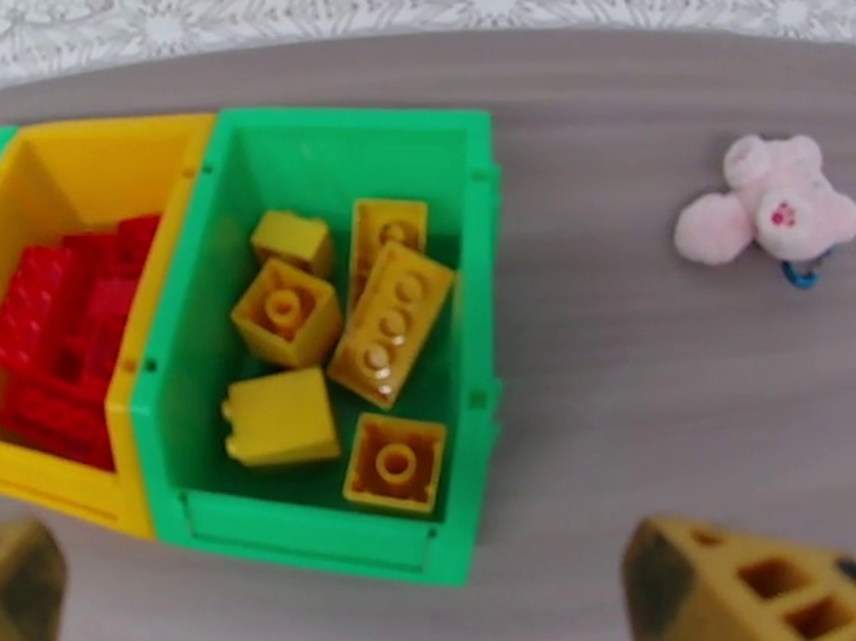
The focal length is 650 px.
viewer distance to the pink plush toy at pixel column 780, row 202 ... 10in
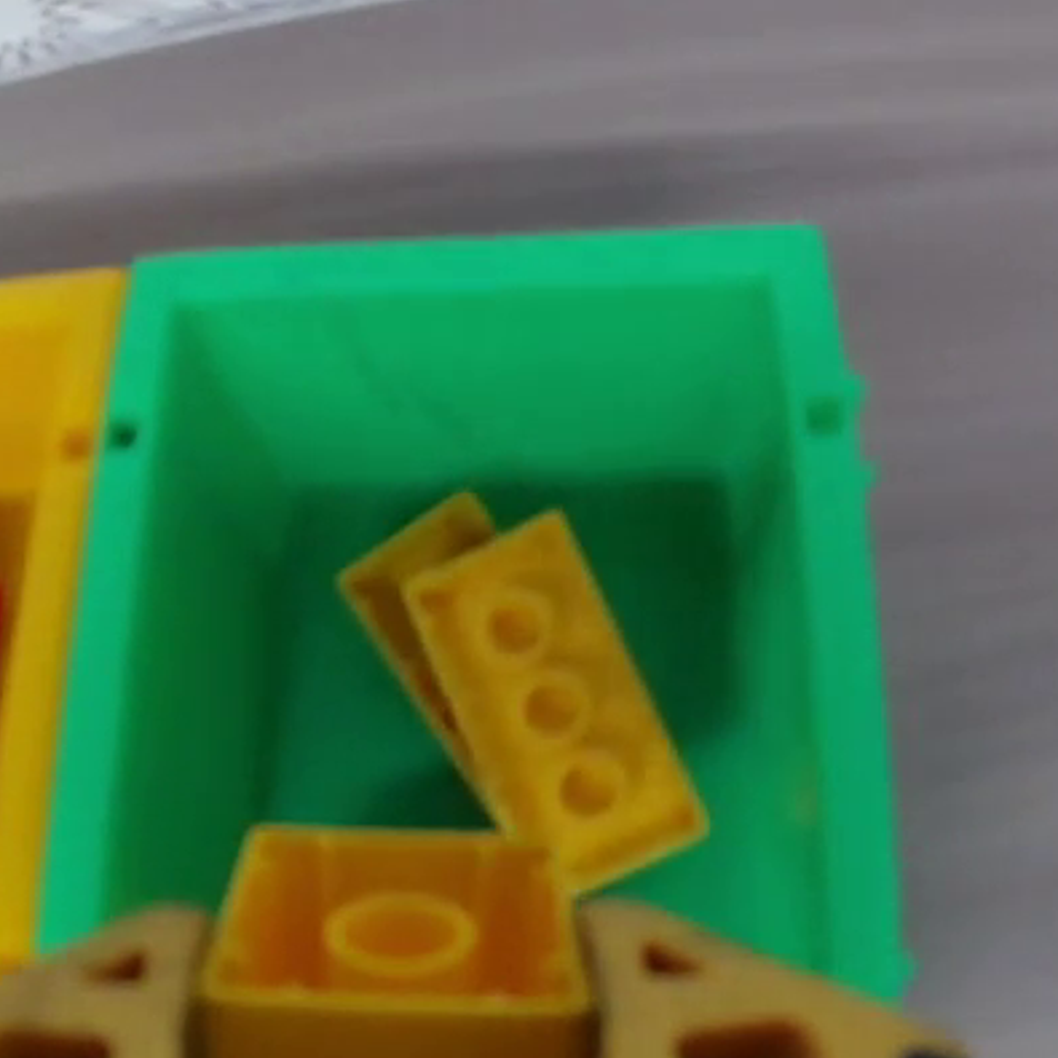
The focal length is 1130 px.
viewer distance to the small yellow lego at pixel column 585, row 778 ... 7in
